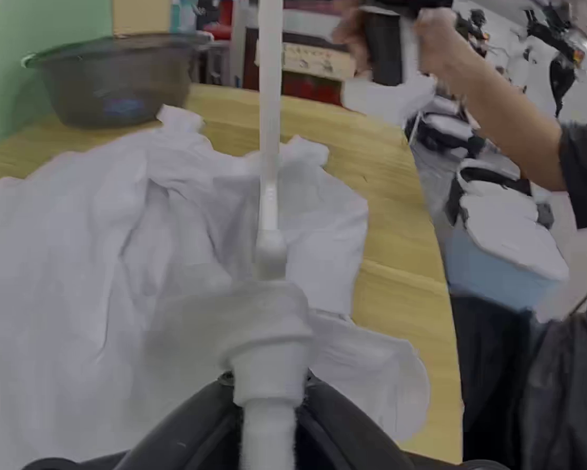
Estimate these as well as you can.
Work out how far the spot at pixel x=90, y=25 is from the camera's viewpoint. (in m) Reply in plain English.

0.517 metres or so.

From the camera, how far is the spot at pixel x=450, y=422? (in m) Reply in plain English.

It's 0.178 metres away.

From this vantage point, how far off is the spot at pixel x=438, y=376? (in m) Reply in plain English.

0.210 metres, roughly.

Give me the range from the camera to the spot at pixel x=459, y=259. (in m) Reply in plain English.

Looks like 1.259 metres.

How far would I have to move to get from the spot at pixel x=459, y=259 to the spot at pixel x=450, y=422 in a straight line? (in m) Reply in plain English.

1.260 metres

